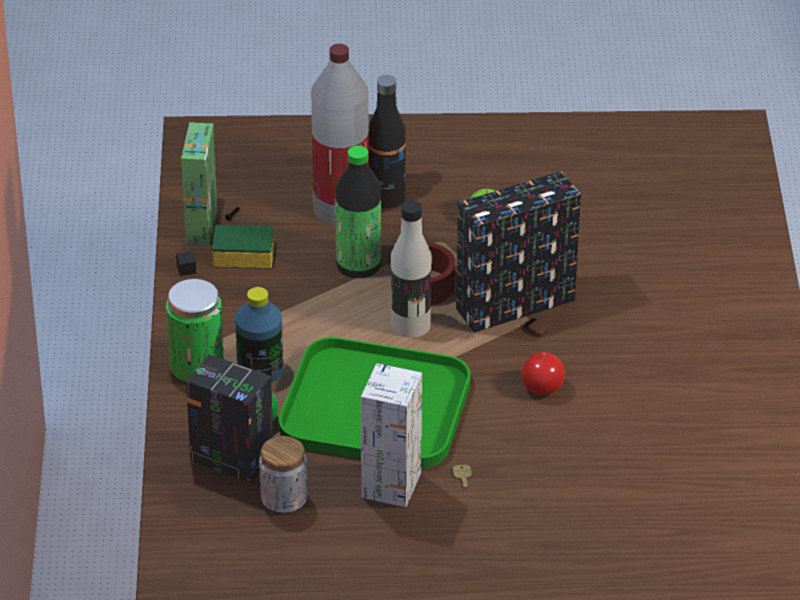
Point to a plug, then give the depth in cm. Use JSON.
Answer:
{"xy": [537, 327], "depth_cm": 457.2}

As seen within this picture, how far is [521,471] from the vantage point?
14.280 ft

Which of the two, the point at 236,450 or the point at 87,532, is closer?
the point at 236,450

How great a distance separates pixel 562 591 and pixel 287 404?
0.530 metres

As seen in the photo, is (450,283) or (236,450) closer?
(236,450)

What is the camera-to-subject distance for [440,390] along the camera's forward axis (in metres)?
4.477

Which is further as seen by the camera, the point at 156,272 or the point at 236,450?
the point at 156,272

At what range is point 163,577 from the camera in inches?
164.98

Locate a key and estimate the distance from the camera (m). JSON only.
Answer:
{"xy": [462, 473], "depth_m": 4.344}

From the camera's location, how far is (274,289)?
465.4 centimetres

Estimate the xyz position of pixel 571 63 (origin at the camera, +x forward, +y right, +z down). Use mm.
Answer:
(6298, 357, -493)

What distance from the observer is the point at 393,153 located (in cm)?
473.4

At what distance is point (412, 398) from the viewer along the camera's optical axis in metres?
4.193

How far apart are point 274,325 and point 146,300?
1.328 metres

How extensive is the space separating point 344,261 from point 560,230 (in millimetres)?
355

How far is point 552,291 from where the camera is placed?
4.600 m

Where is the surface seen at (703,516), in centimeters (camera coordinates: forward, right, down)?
(428.5, 43.0, 30.7)

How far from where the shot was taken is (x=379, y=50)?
6.330 meters

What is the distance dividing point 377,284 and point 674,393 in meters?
0.505
